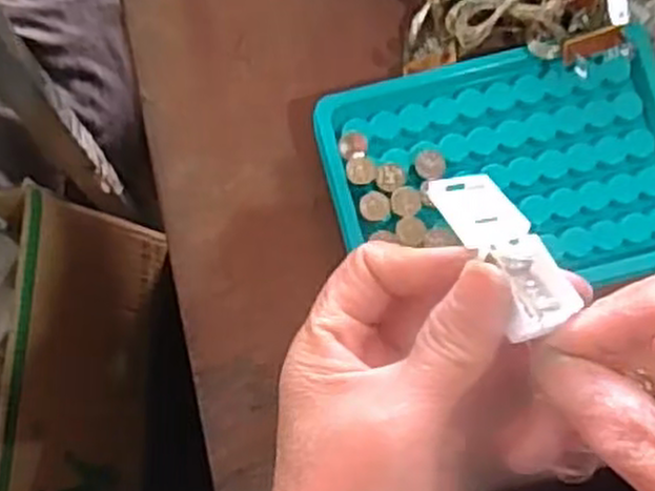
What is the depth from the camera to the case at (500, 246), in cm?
22.7
